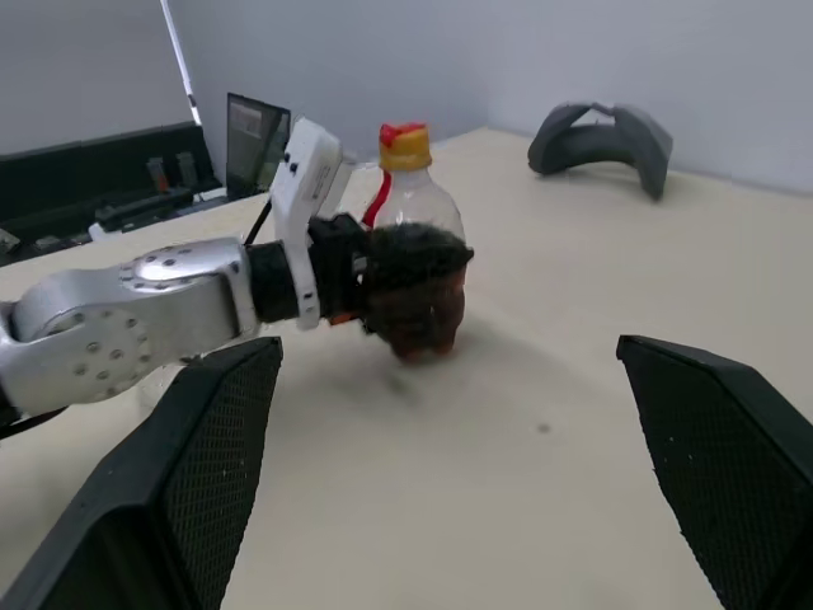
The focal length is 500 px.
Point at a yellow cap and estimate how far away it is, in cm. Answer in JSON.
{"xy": [404, 142], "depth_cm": 28.3}
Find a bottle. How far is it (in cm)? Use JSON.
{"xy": [419, 317], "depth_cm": 32.2}
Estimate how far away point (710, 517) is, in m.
0.074
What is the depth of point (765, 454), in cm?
6.3
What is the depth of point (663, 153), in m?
0.537
